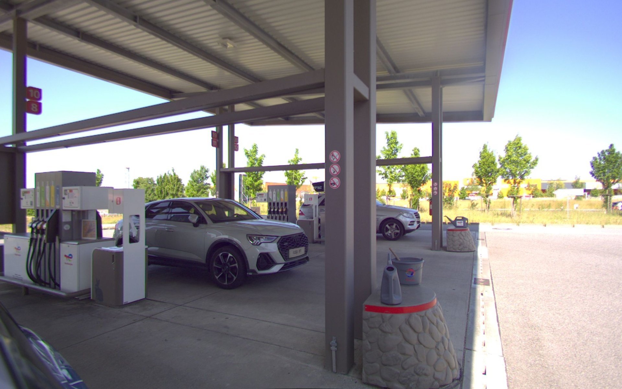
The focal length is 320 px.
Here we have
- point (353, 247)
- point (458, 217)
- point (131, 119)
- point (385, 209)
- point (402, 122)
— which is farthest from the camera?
point (402, 122)

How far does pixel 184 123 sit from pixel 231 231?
1.81m

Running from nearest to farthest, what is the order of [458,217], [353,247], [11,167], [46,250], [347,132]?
[347,132], [46,250], [11,167], [458,217], [353,247]

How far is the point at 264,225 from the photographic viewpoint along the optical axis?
5577 millimetres

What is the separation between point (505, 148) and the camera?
21.7 meters

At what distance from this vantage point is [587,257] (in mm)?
7359

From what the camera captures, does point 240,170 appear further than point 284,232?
Yes

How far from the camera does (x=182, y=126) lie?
15.2 feet

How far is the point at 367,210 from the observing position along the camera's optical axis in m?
11.6

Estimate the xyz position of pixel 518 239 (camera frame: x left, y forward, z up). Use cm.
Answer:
(-727, 1105, -154)

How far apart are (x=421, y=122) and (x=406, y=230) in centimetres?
578

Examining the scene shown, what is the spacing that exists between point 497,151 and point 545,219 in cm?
839

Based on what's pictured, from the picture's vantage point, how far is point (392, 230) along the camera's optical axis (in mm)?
11202

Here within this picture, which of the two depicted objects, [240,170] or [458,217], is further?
[240,170]

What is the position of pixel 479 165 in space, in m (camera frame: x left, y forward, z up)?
(-14.55, 27.16, 2.26)

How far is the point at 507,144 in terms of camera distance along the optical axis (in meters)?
21.0

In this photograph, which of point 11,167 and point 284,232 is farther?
point 11,167

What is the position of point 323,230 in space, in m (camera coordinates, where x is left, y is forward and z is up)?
(-0.59, 10.72, -1.19)

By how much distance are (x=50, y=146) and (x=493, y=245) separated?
1140 cm

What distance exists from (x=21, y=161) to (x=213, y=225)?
199 inches

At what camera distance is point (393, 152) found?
79.3ft

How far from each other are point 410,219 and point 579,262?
475cm

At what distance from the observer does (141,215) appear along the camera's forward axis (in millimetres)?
4768
